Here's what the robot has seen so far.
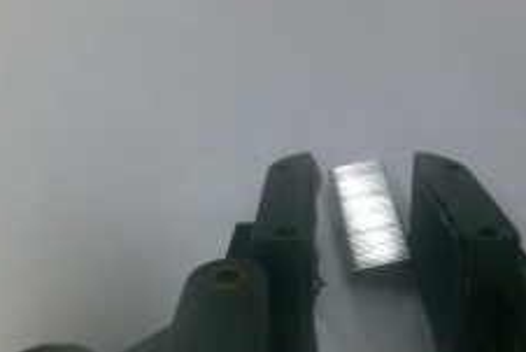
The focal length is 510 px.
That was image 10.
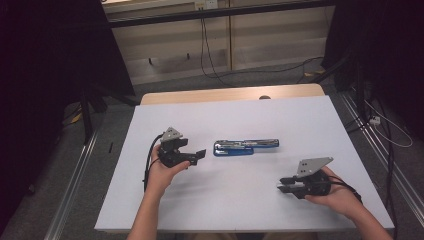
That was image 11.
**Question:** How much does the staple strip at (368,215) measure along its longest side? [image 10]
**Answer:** I'd say 21 mm.

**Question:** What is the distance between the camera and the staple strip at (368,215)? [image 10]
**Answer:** The depth is 96 mm.

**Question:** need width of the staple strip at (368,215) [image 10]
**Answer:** It's about 11 mm across.

